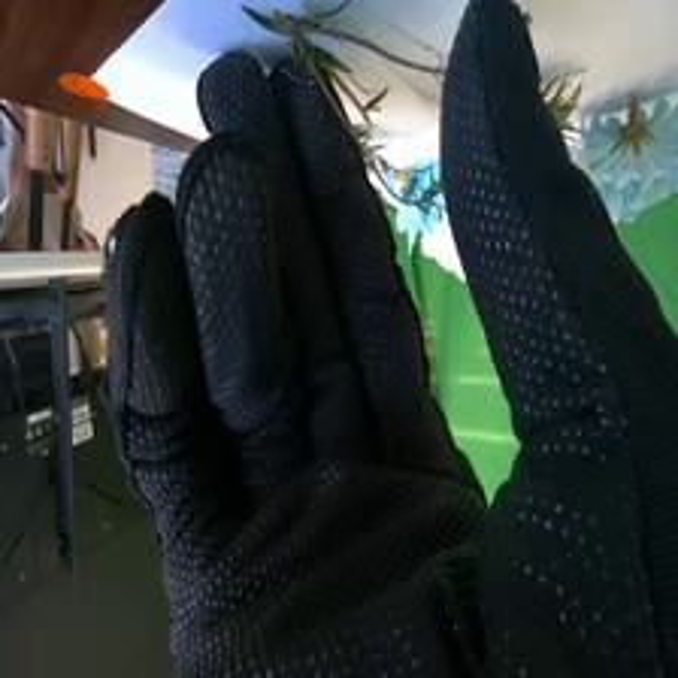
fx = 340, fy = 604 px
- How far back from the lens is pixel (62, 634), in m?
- The camera is 0.492 meters from pixel (62, 634).
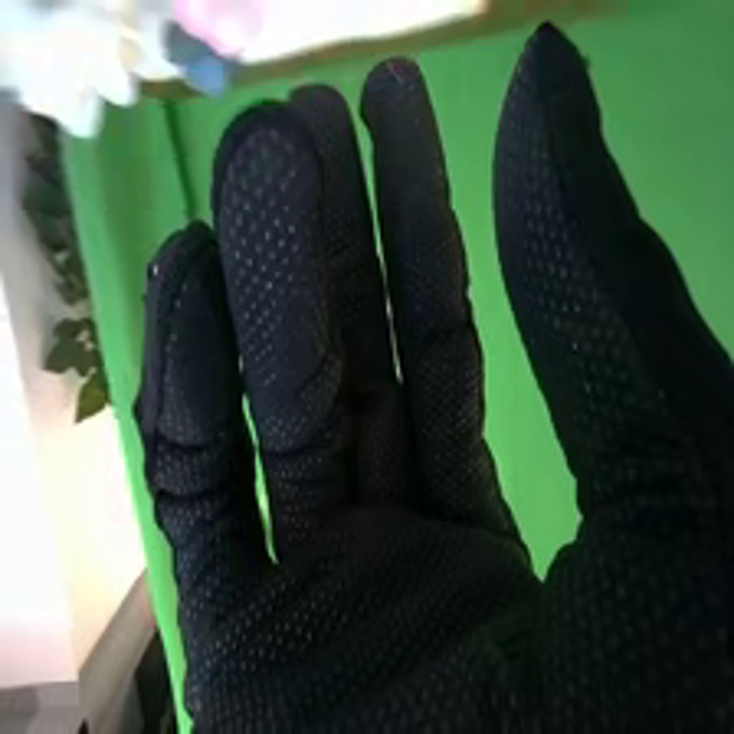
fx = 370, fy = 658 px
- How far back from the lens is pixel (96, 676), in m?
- The camera is 2.211 meters from pixel (96, 676).
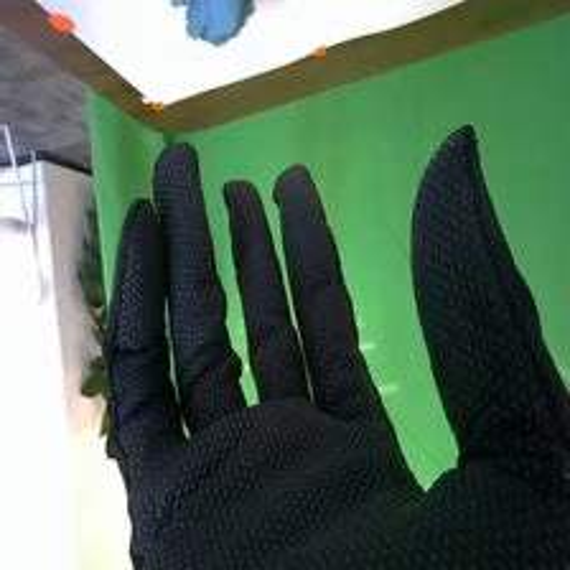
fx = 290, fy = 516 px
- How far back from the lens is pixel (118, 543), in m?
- The camera is 2.192 meters from pixel (118, 543).
